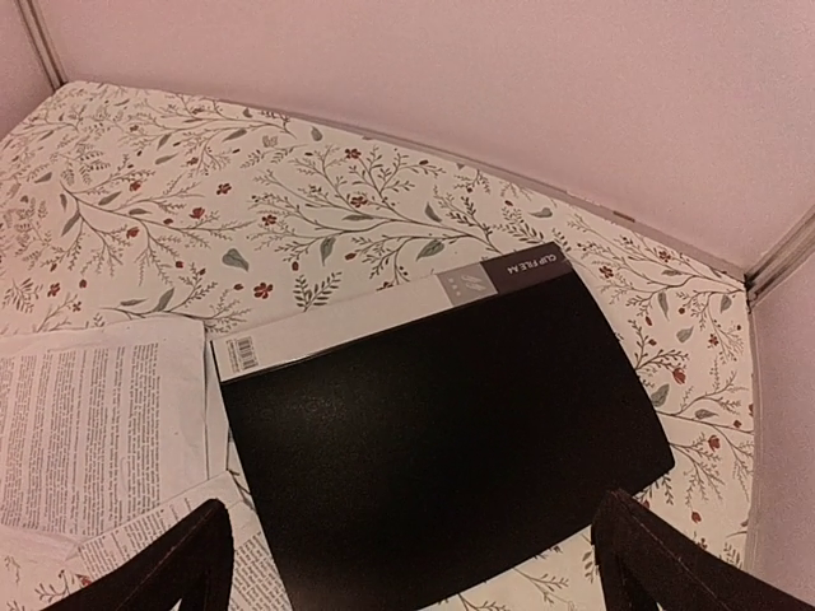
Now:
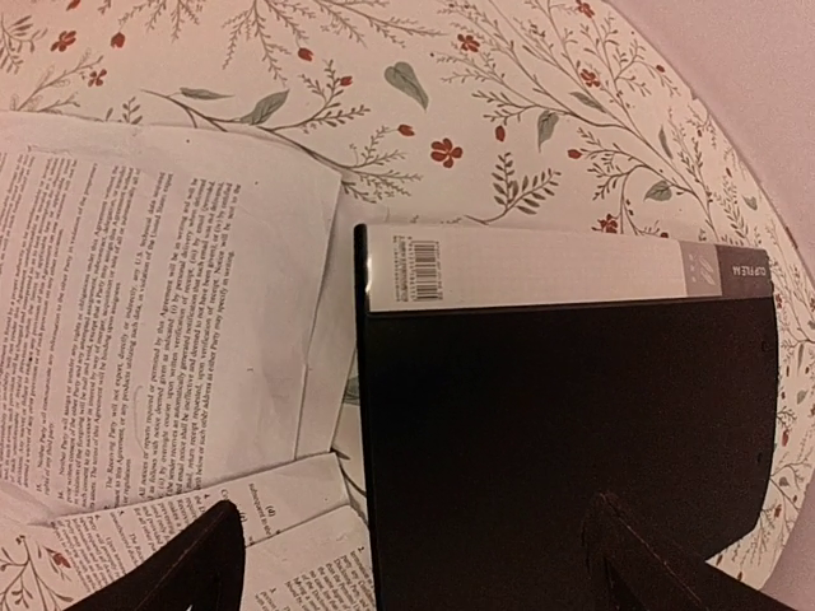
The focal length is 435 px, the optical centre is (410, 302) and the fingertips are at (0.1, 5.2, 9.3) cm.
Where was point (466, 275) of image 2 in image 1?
[271, 347]
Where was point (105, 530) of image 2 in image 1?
[108, 546]
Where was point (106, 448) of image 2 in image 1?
[108, 497]
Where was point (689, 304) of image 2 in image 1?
[458, 311]
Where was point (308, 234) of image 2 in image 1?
[194, 357]
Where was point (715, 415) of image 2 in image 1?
[533, 379]
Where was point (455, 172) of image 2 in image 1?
[270, 299]
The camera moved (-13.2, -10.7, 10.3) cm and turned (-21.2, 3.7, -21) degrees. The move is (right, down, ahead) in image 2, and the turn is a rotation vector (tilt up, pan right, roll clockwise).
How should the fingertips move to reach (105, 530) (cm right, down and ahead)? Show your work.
Same point in image 1: (108, 546)
Lens distortion: noticeable, but triangulation still works here
With the camera's turn undone = (108, 546) rotated by (21.2, -3.7, 21) degrees = (54, 254)
Shift in y = 254 − 530 = -276 px
Pixels from centre = 254 − 302 = -48 px
Depth = (focal length × move down − pixels from centre × move ahead) ÷ shift = (435 × (-10.7) − (-48) × 10.3) ÷ (-276) = (-4654.5 − (-494.4)) ÷ (-276) = -4160.1 ÷ (-276) = 15.1 cm
Right of the camera ≈ -14.5 cm
Down from the camera ≈ 10.8 cm
From the fingertips = (right, down, depth) − fingertips = (-14.5, 10.8, 15.1) − (0.1, 5.2, 9.3) = (-14.6, 5.6, 5.8) cm
Would the fingertips close on that exact spot? no
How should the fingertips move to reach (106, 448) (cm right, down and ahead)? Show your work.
Same point in image 1: (108, 497)
Lens distortion: noticeable, but triangulation still works here
With the camera's turn undone = (108, 497) rotated by (21.2, -3.7, 21) degrees = (58, 210)
Shift in y = 210 − 448 = -238 px
Pixels from centre = 210 − 302 = -92 px
Depth = (focal length × move down − pixels from centre × move ahead) ÷ shift = (435 × (-10.7) − (-92) × 10.3) ÷ (-238) = (-4654.5 − (-947.6)) ÷ (-238) = -3706.9 ÷ (-238) = 15.6 cm
Right of the camera ≈ -13.8 cm
Down from the camera ≈ 6.6 cm
From the fingertips = (right, down, depth) − fingertips = (-13.8, 6.6, 15.6) − (0.1, 5.2, 9.3) = (-13.9, 1.4, 6.3) cm
Would the fingertips close on that exact spot? no
